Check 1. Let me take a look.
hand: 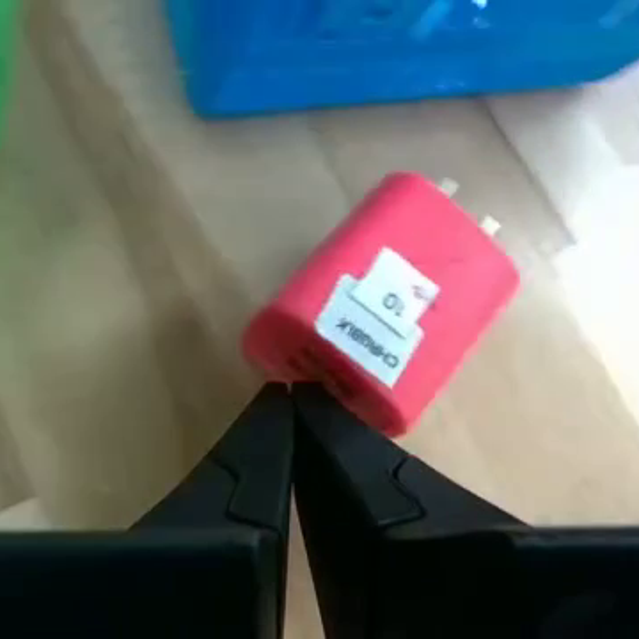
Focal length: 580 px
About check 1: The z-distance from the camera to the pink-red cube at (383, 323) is 9.8 cm.
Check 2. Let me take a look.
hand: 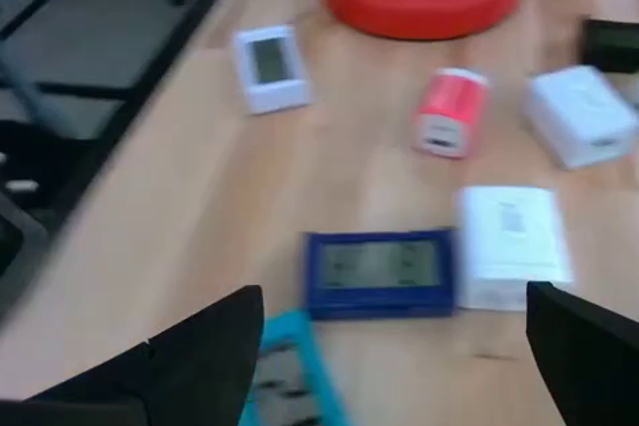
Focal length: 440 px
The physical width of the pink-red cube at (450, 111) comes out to 3.0 cm.
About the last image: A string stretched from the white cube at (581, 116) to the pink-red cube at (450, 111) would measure 6.3 cm.
